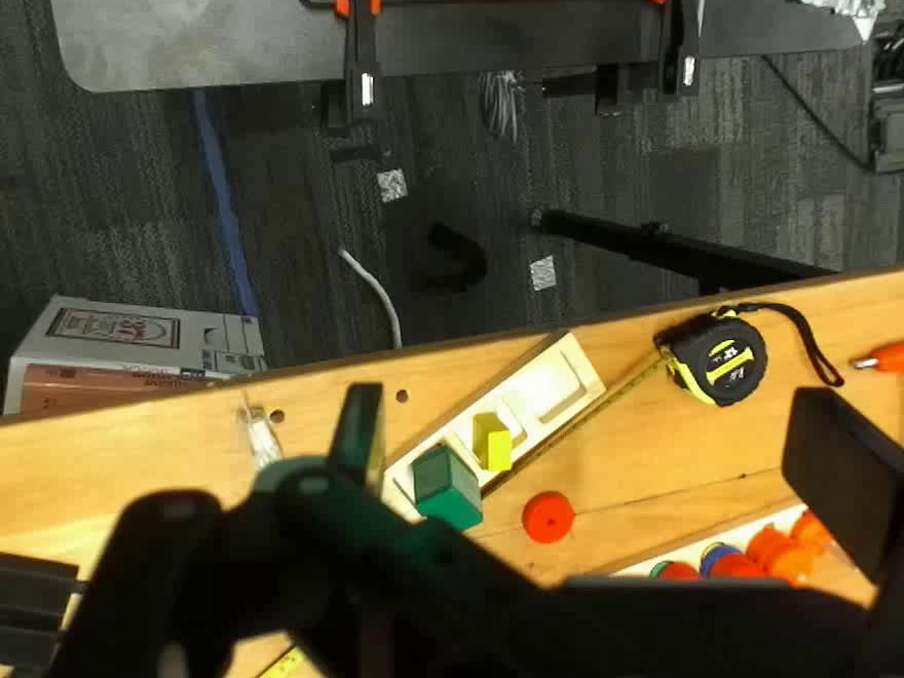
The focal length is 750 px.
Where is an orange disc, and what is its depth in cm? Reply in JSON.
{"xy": [547, 515], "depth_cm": 53.6}
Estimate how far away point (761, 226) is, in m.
1.645
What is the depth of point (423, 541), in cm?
9.4
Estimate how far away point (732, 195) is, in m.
1.602
